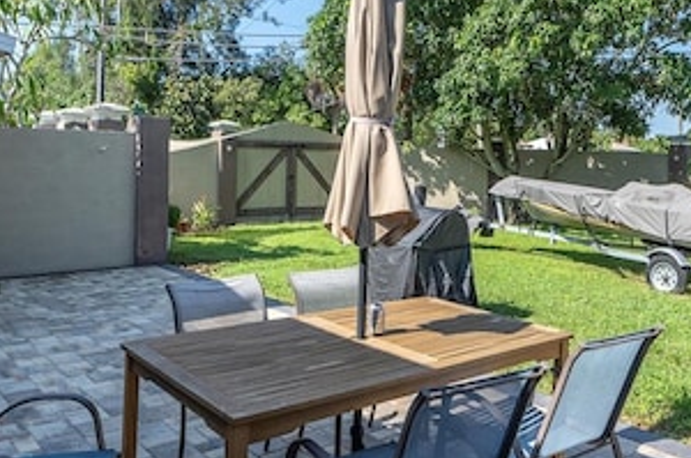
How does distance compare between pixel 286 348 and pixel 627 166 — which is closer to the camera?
pixel 286 348

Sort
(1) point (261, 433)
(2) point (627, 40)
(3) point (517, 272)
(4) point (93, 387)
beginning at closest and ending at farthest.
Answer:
(1) point (261, 433) < (4) point (93, 387) < (3) point (517, 272) < (2) point (627, 40)

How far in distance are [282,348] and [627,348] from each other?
150 centimetres

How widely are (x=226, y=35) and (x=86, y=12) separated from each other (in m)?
13.8

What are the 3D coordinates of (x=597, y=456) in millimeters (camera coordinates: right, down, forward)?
(1466, 1290, 3819)

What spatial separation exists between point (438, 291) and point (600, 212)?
4.47 meters

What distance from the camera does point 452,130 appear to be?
13354 millimetres

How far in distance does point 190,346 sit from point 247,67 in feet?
76.8

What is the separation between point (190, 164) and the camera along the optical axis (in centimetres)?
1375

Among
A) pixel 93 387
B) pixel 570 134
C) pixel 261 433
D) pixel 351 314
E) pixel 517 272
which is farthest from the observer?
pixel 570 134

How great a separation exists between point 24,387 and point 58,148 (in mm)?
4685

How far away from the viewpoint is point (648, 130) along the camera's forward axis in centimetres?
1262

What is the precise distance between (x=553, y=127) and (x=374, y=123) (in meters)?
11.2

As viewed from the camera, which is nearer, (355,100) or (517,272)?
(355,100)

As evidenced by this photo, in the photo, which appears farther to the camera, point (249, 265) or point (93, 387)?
point (249, 265)

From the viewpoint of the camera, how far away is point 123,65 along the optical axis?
21.6 meters

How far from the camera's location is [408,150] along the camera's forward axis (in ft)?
53.0

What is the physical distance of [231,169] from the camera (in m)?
14.0

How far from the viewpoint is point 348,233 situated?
10.4ft

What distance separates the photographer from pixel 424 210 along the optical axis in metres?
5.50

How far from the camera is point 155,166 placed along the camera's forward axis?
31.1ft

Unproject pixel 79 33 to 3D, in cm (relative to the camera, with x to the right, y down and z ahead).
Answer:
(-523, -392, 1261)

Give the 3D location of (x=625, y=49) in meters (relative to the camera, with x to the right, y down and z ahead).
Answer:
(5.28, -3.40, 11.45)
